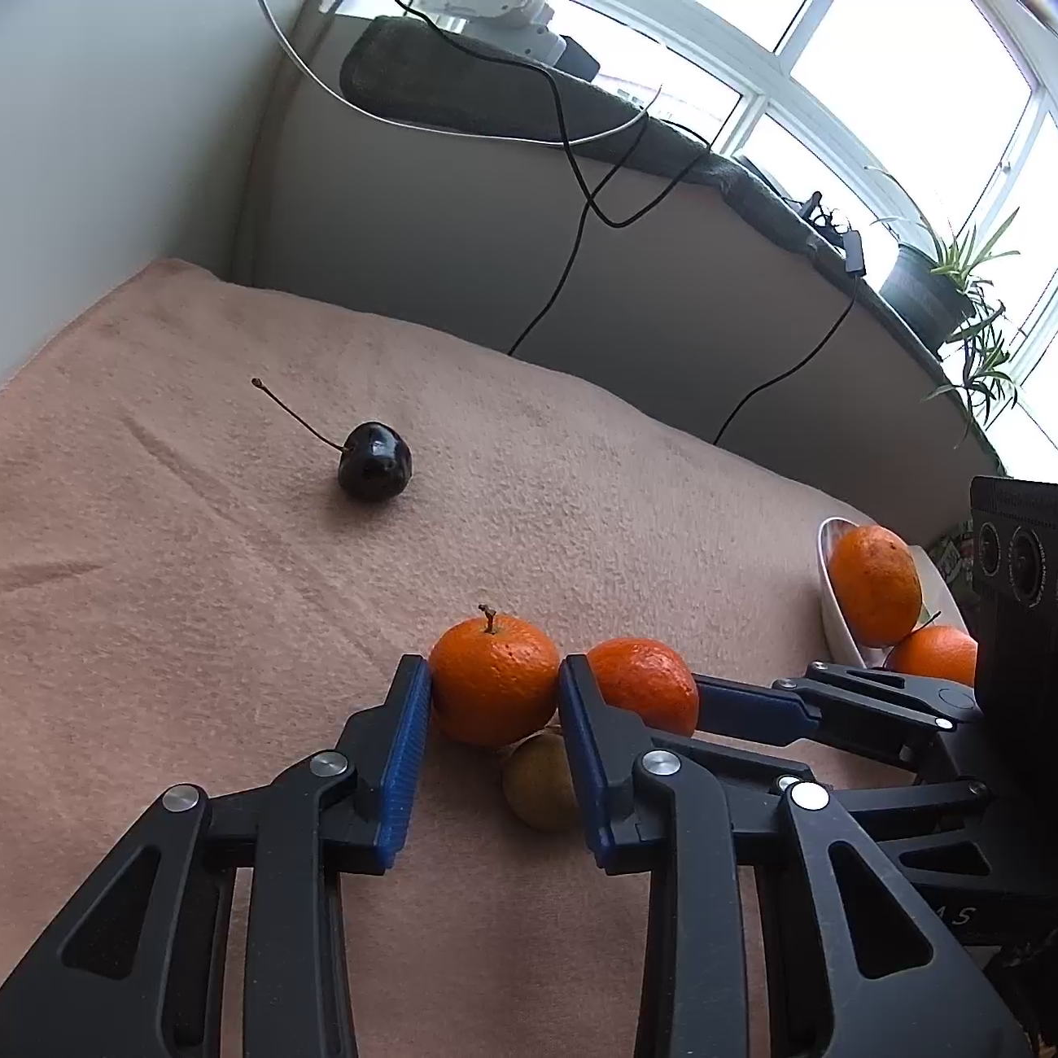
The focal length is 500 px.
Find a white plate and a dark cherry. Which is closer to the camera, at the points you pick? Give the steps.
White plate: at (835, 619), depth ≈ 20.7 cm
Dark cherry: at (375, 470), depth ≈ 16.3 cm
Depths: 16.3 < 20.7
Answer: dark cherry
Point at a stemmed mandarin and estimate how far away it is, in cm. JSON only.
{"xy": [493, 680], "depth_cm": 11.5}
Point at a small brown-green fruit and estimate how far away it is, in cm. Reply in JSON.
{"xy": [538, 782], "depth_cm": 11.5}
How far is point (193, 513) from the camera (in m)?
0.139
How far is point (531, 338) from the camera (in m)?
0.406
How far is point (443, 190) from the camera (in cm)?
31.3
